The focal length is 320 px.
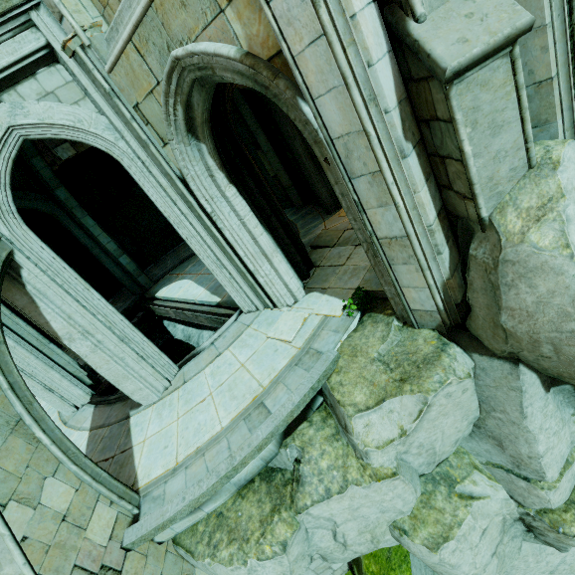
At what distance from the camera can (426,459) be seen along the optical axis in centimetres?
517

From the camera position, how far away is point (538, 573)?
6.94 metres

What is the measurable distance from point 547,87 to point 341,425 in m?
5.11

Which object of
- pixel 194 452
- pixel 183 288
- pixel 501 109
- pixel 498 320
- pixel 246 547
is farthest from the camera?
pixel 183 288

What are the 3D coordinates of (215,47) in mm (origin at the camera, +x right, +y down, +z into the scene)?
(-863, -2874, 3696)

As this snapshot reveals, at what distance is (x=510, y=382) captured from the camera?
4440 mm

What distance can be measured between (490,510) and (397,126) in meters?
5.93

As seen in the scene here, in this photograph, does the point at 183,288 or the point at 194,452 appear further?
the point at 183,288

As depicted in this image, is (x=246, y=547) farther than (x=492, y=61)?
Yes

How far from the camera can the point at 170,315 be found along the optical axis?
42.6ft

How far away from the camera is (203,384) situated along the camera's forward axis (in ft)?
23.5

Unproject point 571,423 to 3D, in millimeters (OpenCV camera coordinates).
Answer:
(4228, 2012, 4834)

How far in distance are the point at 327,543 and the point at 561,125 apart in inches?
263

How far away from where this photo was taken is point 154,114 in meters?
5.35

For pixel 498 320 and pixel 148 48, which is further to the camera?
pixel 148 48

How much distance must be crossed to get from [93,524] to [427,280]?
602cm

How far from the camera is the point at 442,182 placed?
4174 millimetres

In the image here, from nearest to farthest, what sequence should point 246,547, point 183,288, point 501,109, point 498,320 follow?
point 501,109
point 498,320
point 246,547
point 183,288

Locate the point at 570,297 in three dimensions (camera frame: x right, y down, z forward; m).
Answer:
(2.79, 0.10, 3.16)

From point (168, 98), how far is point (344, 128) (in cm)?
299

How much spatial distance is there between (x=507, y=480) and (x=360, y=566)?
4415 mm

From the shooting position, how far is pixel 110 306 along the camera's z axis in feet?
23.0

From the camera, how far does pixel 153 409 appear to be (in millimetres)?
7435
